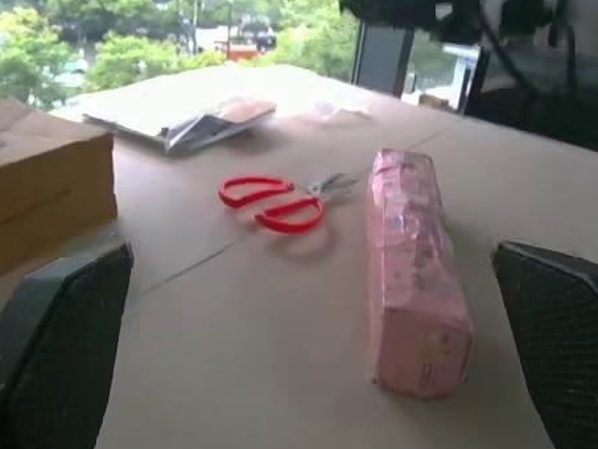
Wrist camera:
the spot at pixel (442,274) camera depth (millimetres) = 331
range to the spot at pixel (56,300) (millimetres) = 67
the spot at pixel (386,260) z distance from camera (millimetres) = 351
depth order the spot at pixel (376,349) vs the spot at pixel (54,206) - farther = spot at pixel (54,206)
